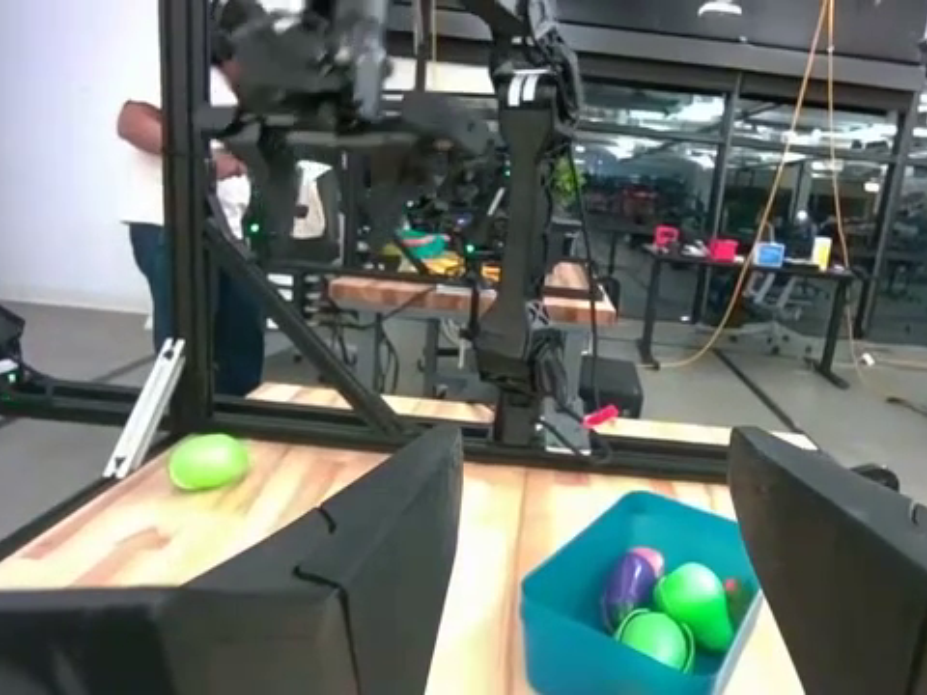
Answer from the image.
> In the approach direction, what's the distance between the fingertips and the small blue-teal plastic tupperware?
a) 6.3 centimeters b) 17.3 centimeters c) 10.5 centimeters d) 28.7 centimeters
b
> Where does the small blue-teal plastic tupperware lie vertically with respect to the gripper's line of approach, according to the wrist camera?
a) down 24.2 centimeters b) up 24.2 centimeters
a
